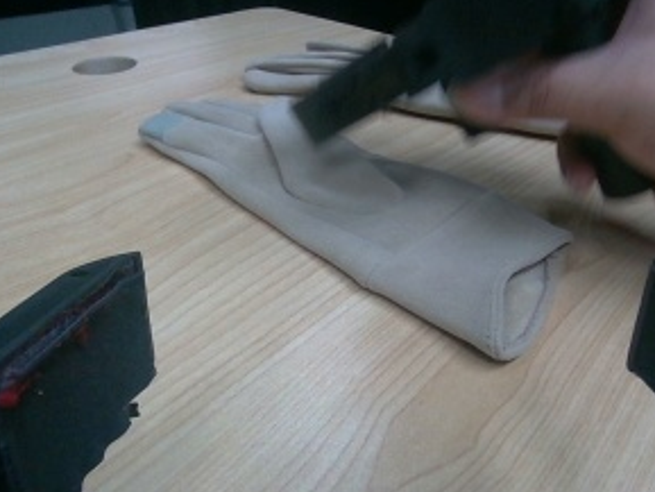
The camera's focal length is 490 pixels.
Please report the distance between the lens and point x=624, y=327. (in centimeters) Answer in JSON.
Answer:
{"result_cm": 17.6}
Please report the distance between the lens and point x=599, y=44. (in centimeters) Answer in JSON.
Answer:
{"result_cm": 16.7}
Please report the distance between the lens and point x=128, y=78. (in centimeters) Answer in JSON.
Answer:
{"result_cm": 39.2}
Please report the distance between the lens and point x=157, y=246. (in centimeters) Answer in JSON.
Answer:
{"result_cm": 21.6}
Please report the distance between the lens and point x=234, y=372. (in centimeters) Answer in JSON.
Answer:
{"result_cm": 16.1}
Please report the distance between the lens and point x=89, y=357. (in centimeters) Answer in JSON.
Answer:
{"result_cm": 7.5}
